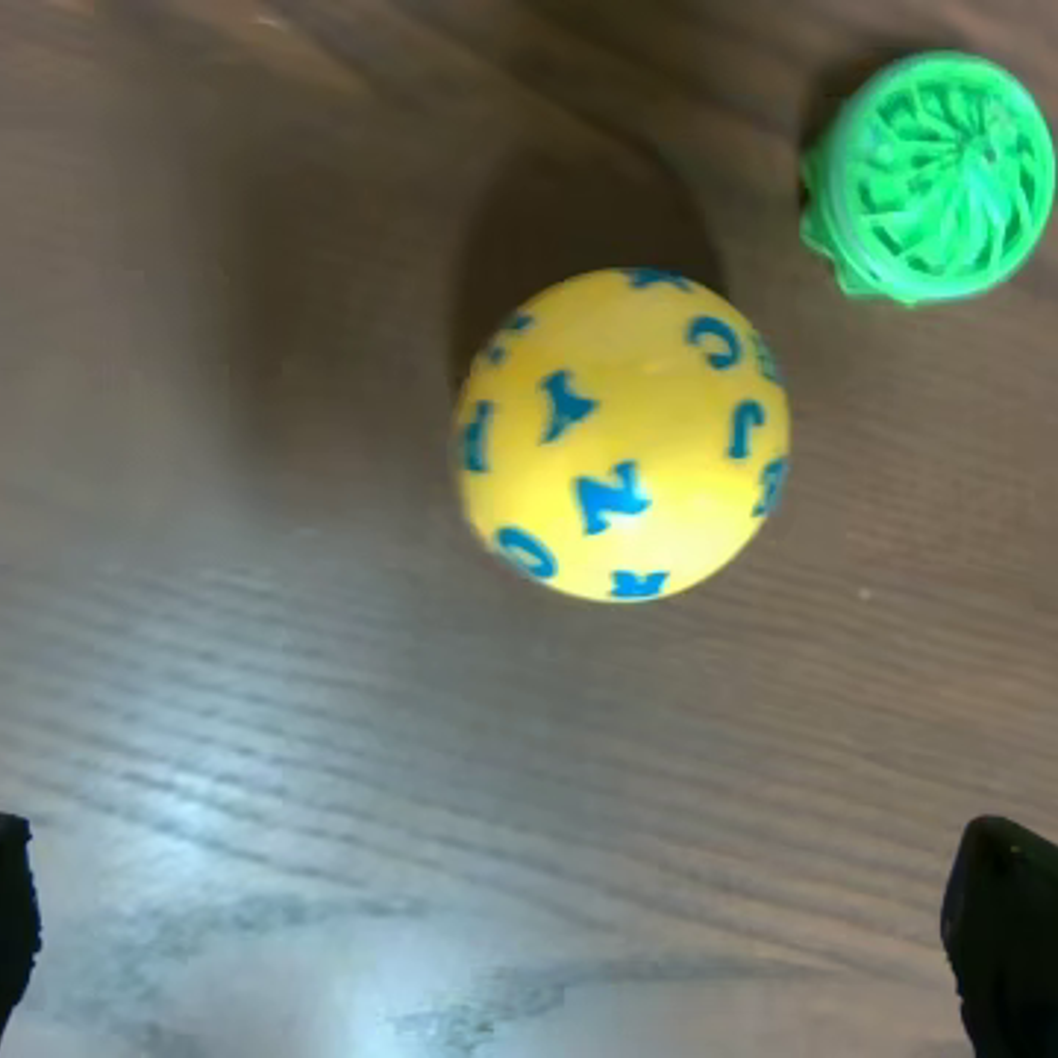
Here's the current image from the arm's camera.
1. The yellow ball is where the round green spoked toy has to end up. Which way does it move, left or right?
left
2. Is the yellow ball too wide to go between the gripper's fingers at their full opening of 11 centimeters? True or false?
false
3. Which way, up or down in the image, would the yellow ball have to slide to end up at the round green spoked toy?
up
